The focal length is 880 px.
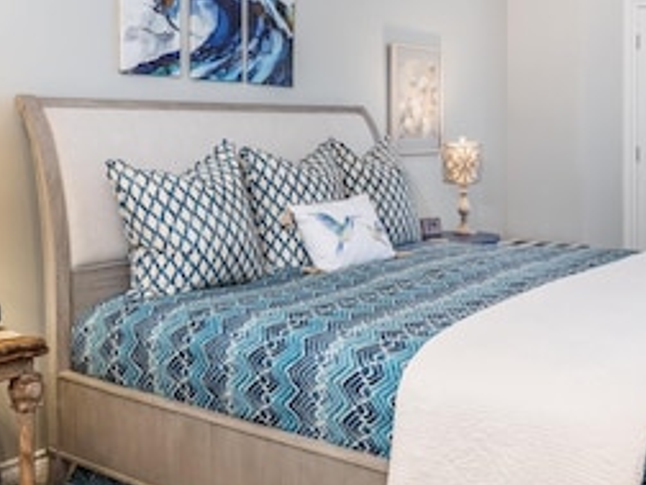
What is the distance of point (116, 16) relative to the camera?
3.32 m

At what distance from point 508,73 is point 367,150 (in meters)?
1.97

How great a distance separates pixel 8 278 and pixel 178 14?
124 cm

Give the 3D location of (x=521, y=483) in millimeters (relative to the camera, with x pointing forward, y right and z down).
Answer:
(1867, 413, 493)

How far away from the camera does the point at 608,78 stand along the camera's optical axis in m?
5.54

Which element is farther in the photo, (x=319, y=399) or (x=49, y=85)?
(x=49, y=85)

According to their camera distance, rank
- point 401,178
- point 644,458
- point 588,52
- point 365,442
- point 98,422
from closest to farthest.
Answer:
point 644,458, point 365,442, point 98,422, point 401,178, point 588,52

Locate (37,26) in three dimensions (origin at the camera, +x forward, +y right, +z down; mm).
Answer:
(3087, -1018, -772)

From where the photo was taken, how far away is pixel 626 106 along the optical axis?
5565 mm

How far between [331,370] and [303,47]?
7.41 ft

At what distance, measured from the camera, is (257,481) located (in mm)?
2431

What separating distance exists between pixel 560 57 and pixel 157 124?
3244 mm

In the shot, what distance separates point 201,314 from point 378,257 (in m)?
1.03

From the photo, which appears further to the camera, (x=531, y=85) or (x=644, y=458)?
(x=531, y=85)

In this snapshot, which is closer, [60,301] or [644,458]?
[644,458]

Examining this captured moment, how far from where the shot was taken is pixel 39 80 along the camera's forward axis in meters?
3.11

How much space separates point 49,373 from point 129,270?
1.40 ft

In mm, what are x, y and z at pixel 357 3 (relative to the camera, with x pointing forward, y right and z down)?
(4446, 181, -1243)

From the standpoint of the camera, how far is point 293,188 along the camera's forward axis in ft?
11.4

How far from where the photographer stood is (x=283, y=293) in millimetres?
2852

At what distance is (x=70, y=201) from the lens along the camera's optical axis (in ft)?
9.80

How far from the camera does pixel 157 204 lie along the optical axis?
2965 millimetres

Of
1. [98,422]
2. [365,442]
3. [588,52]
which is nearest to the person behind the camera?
[365,442]
